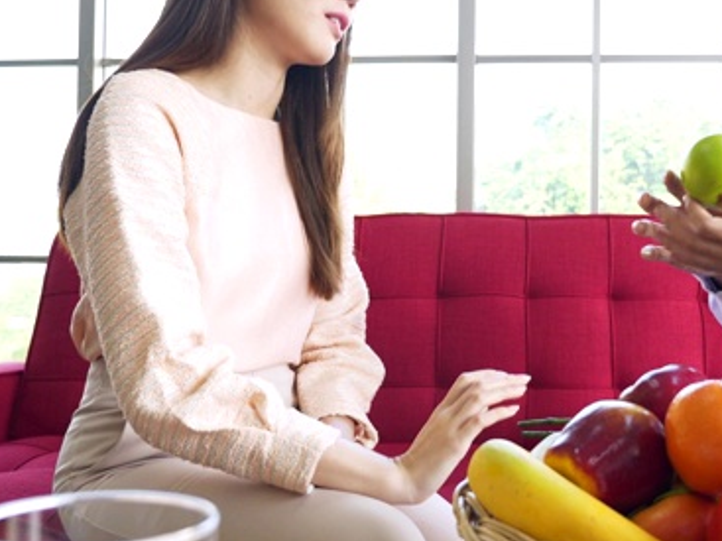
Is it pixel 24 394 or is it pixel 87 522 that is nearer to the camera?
pixel 87 522

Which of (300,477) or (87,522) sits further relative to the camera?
(300,477)

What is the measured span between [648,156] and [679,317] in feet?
4.91

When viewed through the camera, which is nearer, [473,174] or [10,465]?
[10,465]

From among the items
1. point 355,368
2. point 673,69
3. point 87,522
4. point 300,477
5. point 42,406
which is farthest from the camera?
point 673,69

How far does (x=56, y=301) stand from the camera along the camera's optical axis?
238 centimetres

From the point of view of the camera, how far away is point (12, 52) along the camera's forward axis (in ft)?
13.4

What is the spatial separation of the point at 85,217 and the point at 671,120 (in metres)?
2.78

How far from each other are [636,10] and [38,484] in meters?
2.81

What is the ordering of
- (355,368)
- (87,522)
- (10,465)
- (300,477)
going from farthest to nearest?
(10,465) > (355,368) > (300,477) > (87,522)

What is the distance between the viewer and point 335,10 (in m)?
1.48

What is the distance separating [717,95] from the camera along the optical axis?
3422 millimetres

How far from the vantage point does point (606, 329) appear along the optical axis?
2127 mm

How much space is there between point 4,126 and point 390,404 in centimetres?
267

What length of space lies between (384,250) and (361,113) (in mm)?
1539

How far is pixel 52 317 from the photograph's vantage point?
236 centimetres

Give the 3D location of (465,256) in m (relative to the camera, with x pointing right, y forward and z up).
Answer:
(0.26, 2.21, 0.03)

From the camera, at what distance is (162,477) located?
1.19 m

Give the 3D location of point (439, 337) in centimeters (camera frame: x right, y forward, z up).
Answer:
(19, 217, -16)

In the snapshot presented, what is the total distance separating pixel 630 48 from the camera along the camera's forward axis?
350 cm

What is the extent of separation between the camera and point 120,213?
1.18m

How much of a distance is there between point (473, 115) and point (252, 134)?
2194 millimetres

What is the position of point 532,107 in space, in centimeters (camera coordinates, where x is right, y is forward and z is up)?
(68, 356, 65)
